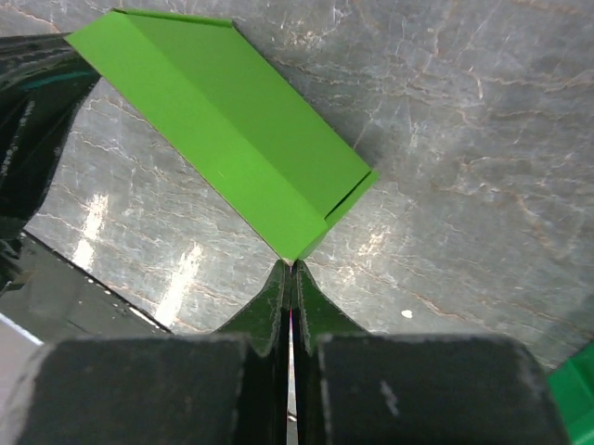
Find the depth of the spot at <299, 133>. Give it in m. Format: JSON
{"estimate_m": 0.18}
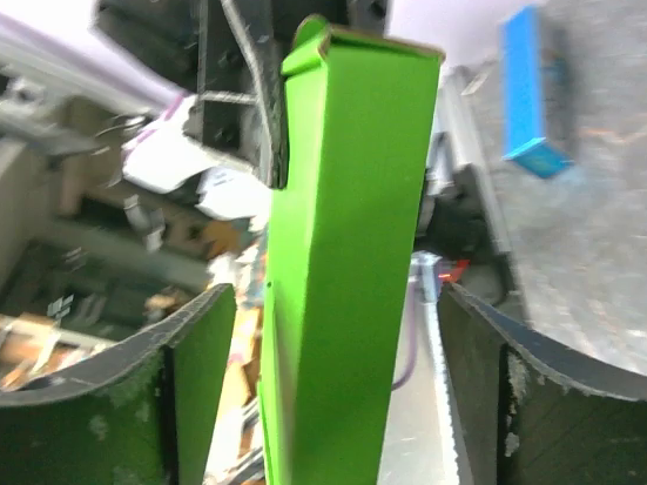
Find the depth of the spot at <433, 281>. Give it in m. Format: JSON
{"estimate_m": 0.55}
